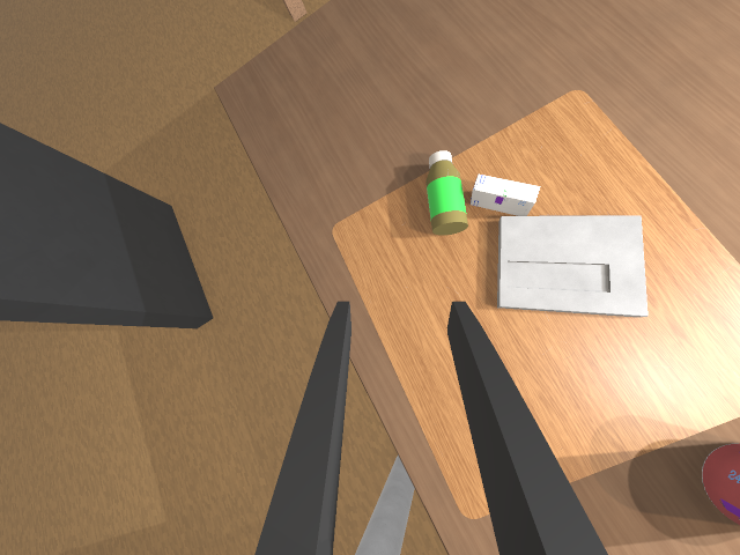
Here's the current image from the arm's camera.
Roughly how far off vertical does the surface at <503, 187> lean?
90 deg
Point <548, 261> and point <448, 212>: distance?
13.1 cm
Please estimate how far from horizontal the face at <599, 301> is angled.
0 deg
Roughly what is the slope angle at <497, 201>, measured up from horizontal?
90 deg
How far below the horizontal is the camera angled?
72 deg
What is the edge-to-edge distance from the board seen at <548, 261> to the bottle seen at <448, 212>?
4.0 cm
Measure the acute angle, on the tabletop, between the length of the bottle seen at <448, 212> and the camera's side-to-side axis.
86 deg
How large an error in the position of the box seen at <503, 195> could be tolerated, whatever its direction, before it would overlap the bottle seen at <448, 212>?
0.9 cm
